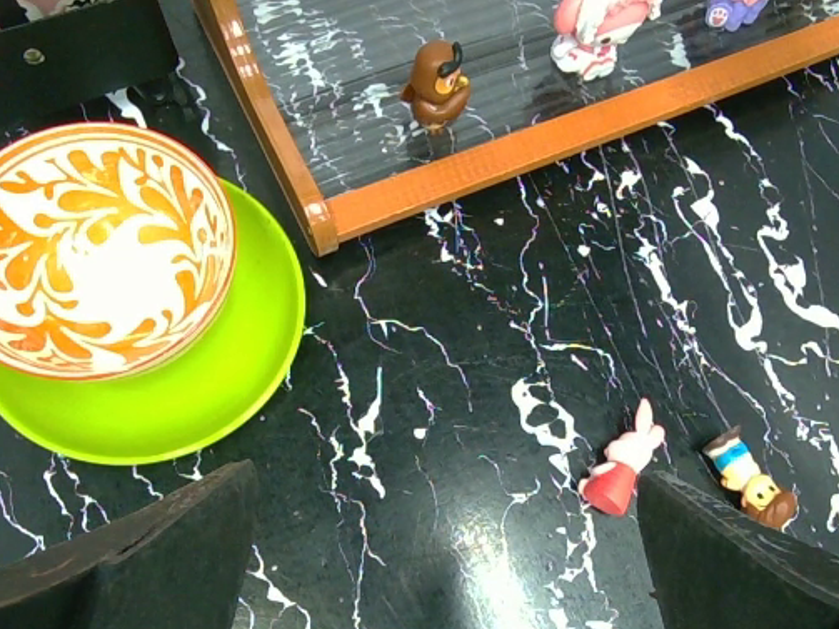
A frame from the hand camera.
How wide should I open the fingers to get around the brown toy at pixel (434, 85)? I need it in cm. Around 3.0 cm.
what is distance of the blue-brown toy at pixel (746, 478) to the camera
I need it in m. Around 0.315 m.
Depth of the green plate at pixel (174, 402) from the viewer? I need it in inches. Around 12.0 in.
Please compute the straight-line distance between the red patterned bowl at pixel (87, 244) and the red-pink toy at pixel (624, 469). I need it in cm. Around 27.2 cm.
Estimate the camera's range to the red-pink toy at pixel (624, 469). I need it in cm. Around 30.6 cm.
